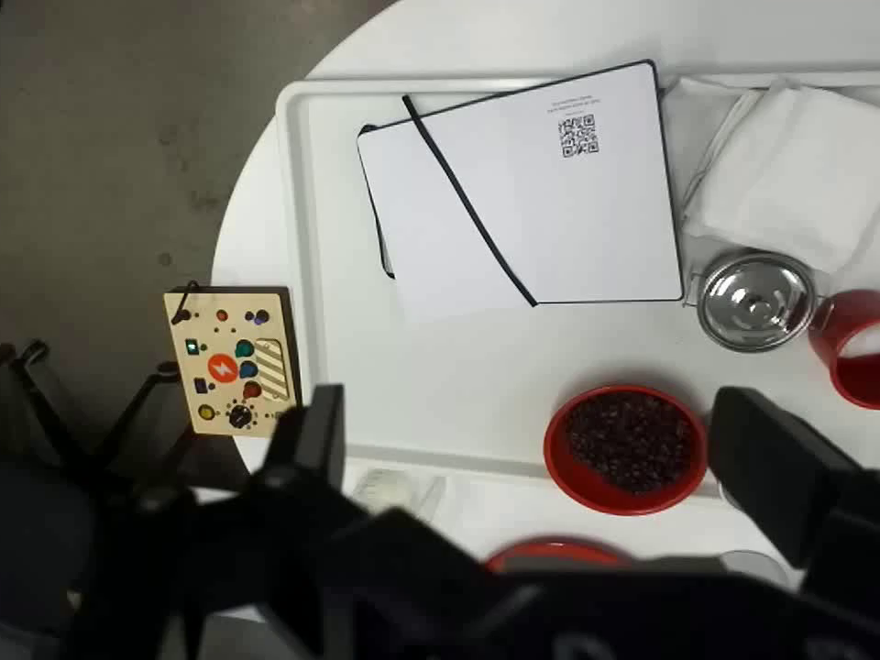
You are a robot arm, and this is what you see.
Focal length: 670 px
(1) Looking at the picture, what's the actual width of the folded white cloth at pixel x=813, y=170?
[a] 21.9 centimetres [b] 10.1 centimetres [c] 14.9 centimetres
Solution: [c]
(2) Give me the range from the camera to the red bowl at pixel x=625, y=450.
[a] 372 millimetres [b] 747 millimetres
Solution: [b]
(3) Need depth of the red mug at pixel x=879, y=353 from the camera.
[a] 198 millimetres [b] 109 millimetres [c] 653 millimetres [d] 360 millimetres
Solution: [c]
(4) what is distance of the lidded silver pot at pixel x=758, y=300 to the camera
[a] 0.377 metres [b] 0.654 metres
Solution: [b]
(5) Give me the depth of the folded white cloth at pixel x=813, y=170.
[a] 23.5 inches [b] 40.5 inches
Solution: [a]
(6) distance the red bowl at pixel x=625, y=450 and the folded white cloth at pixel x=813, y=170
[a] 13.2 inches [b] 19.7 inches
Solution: [a]
